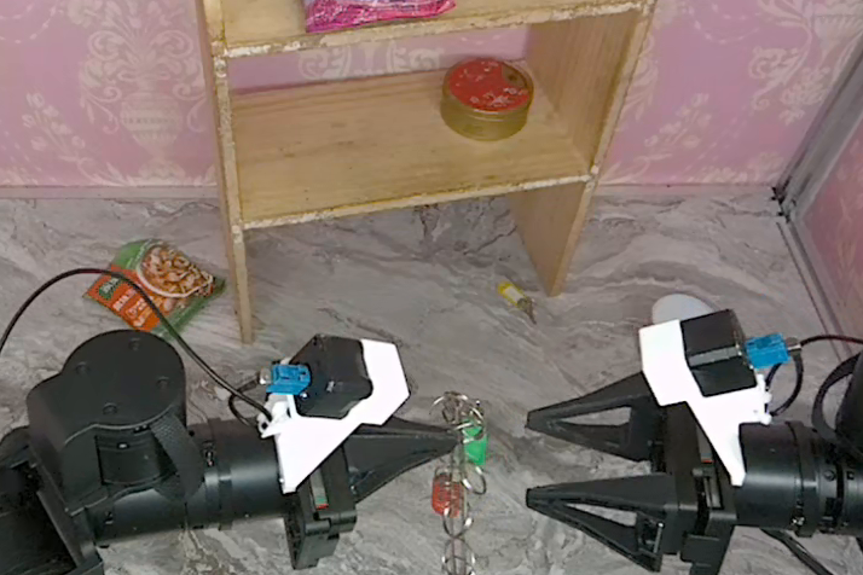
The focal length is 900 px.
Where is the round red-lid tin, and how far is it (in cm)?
(487, 100), 98.0 cm
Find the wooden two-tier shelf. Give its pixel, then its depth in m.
(490, 48), 1.089 m
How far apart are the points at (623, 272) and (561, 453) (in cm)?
28.8
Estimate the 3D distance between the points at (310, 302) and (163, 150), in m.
0.302
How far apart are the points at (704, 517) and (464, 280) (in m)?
0.702
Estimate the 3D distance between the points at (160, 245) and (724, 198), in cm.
77.3
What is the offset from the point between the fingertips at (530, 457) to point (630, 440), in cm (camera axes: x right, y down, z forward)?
6.4, -0.7, 1.6
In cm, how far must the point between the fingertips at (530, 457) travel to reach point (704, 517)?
10.1
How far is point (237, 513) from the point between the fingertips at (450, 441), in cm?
13.2
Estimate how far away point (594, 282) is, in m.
1.141
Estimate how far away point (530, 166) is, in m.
0.968
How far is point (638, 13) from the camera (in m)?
0.810
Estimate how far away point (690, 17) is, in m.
1.067
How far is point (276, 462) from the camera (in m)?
0.468
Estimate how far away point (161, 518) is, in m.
0.462
